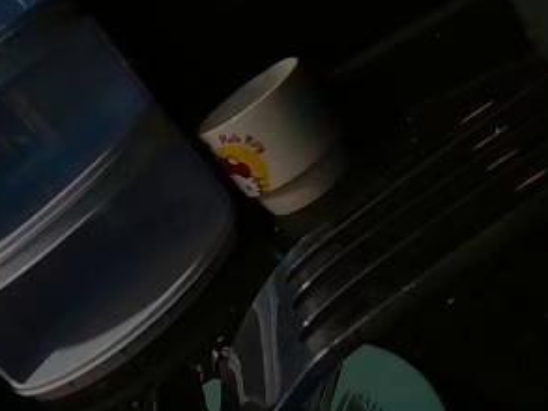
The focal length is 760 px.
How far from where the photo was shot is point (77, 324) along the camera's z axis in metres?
0.521

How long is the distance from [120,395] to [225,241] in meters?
0.132

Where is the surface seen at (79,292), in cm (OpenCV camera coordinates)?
(-13.5, 6.0, 50.8)

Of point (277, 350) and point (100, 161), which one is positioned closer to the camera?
point (277, 350)

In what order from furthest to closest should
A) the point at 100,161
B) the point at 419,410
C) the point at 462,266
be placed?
the point at 100,161 > the point at 419,410 > the point at 462,266

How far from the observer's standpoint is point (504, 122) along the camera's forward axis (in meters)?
0.083

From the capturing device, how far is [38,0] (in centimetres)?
47.9

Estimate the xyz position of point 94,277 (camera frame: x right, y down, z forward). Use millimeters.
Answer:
(-124, 49, 504)

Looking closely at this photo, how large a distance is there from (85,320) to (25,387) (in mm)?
75

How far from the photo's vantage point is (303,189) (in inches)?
19.98

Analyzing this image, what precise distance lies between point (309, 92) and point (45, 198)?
0.611 feet

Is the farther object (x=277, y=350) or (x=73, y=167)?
(x=73, y=167)

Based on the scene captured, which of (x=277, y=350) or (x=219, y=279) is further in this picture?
(x=219, y=279)

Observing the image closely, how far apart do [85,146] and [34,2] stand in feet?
0.318

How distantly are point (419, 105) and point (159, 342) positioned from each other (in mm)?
233

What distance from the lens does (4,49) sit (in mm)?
454

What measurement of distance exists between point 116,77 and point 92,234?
0.379ft

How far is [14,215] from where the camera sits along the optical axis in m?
0.488

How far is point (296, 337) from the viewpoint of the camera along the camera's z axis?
0.078 metres

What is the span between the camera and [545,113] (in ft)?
0.261

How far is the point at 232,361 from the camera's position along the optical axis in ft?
0.289

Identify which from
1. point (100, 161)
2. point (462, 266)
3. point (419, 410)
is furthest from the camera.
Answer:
point (100, 161)

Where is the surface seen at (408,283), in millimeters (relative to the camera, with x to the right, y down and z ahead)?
(12, 7, 72)
